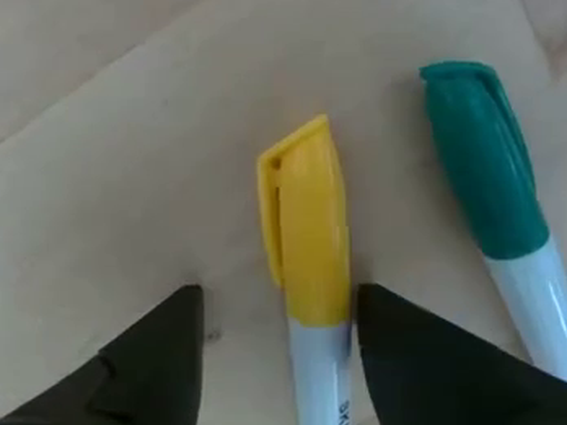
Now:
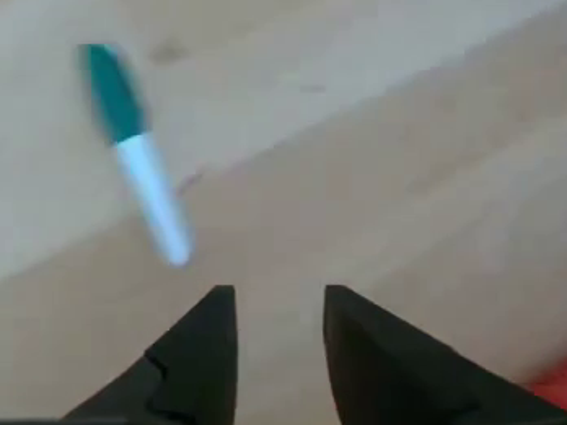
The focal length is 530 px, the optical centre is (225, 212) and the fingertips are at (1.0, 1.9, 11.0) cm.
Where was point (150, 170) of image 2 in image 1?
[555, 283]
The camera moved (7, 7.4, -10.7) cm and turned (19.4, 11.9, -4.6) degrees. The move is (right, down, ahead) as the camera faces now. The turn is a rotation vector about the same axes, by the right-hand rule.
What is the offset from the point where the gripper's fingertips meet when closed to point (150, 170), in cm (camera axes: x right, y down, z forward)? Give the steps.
Same point in image 1: (555, 283)
Lens distortion: small
With the camera's turn undone = (555, 283) rotated by (-19.4, -11.9, 4.6) degrees = (431, 488)
Shift in y = 488 - 170 = 318 px
Pixels from centre = 488 - 212 = 276 px
Depth = (focal length * move down - pixels from centre * move ahead) / shift = (530 * 7.4 - 276 * (-10.7)) / 318 = (3922 - (-2953.2)) / 318 = 6875.2 / 318 = 21.6 cm
Right of the camera = (x - centre x) * depth / focal length = (150 - 225) * 21.6 / 530 = -3.1 cm
Down from the camera = (y - centre y) * depth / focal length = (170 - 212) * 21.6 / 530 = -1.7 cm
From the fingertips = (right, down, depth) - fingertips = (-3.1, -1.7, 21.6) - (1.0, 1.9, 11.0) = (-4.1, -3.6, 10.6) cm
Would the fingertips close on that exact spot? no
